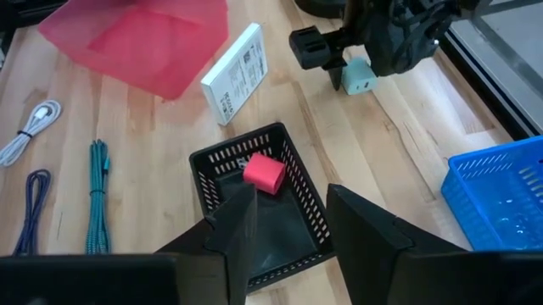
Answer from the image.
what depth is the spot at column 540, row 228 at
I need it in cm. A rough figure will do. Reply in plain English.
The spot at column 540, row 228 has a depth from the camera of 29 cm.
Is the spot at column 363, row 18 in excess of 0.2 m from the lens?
yes
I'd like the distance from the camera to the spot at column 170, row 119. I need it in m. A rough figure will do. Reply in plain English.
The spot at column 170, row 119 is at a depth of 0.41 m.
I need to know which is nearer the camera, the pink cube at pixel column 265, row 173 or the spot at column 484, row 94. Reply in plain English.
From the camera's viewpoint, the closer of the pink cube at pixel column 265, row 173 and the spot at column 484, row 94 is the pink cube at pixel column 265, row 173.
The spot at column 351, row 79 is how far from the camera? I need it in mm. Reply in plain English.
The spot at column 351, row 79 lies at roughly 388 mm from the camera.
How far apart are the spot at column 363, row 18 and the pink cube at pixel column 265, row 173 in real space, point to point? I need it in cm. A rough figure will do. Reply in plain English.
The vector from the spot at column 363, row 18 to the pink cube at pixel column 265, row 173 has a length of 20 cm.
